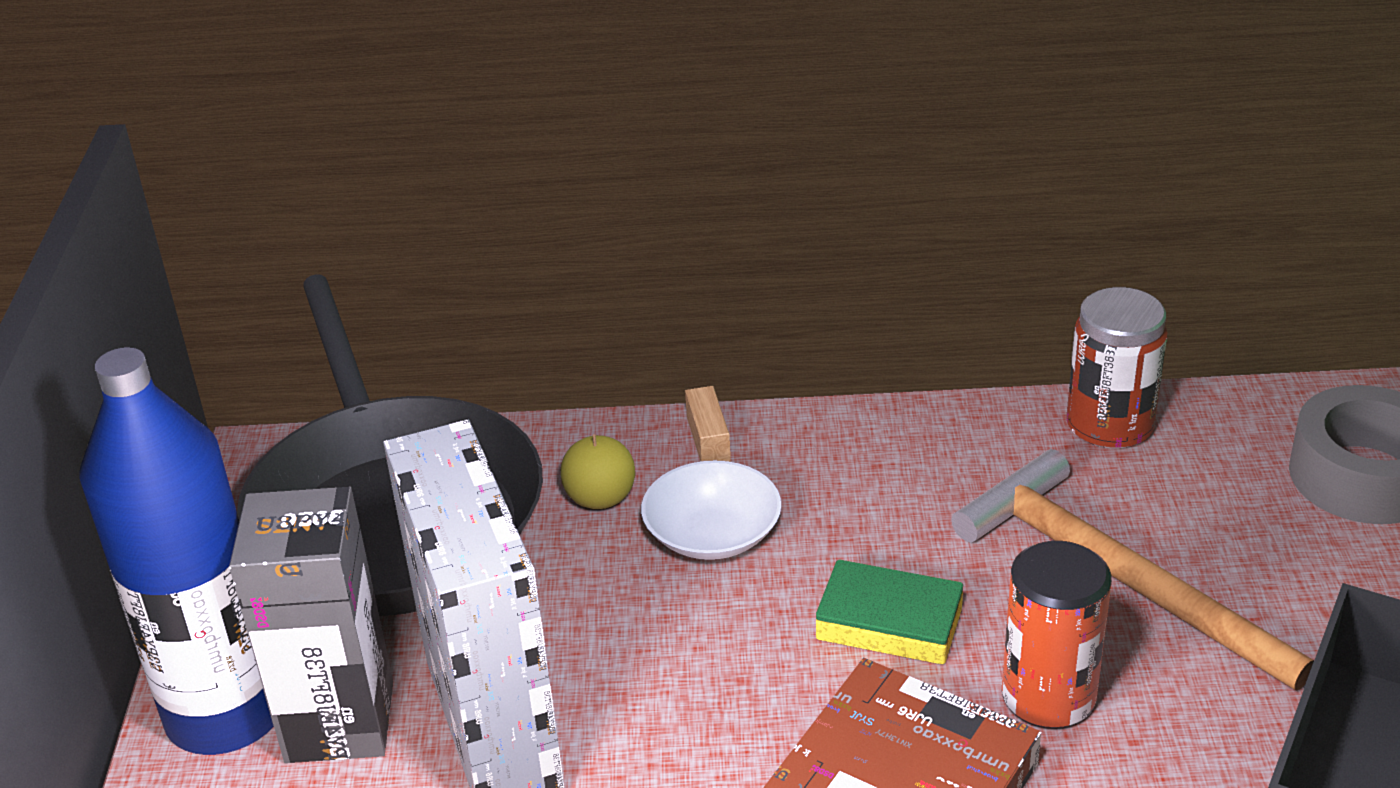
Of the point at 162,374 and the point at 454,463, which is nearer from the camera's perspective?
the point at 454,463

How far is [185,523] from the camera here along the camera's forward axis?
44.71 inches

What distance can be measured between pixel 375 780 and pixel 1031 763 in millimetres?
447

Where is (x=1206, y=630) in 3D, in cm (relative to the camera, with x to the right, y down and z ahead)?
(36.5, 17.1, 129.0)

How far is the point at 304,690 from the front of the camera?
3.947 ft

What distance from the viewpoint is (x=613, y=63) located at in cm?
374.9

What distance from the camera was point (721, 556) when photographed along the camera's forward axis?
4.475ft

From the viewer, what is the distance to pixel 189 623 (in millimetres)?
1180

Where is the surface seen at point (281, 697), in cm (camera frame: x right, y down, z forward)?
(-28.2, 20.5, 120.6)

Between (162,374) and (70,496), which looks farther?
(162,374)

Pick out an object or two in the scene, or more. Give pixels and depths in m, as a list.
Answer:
- hammer [1126,565]: 1.333 m
- sponge [889,611]: 1.300 m

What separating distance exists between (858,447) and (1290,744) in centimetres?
47.4

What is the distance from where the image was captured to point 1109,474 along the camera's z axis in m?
1.450

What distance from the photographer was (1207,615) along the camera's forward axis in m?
1.288

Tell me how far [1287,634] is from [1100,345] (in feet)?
0.877

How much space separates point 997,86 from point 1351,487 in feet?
7.618

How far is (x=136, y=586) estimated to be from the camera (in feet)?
3.810

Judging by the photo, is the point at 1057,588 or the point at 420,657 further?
the point at 420,657
